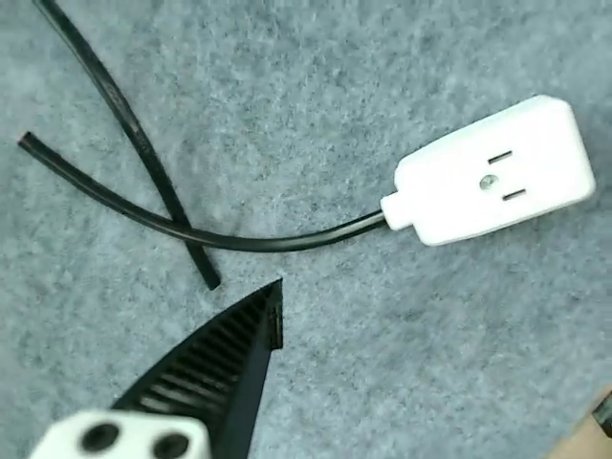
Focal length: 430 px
Seen from the camera, the spot at pixel (x=481, y=443) lies at a depth of 0.182 m.
Seen from the camera, the spot at pixel (x=59, y=332) lies at a depth of 0.186 m.
Seen from the camera, the spot at pixel (x=557, y=257) lies at a depth of 0.147 m.
Seen from the camera, the spot at pixel (x=518, y=218) lies at a depth of 0.124 m.
Seen from the camera, the spot at pixel (x=20, y=351) lies at a depth of 0.193 m.
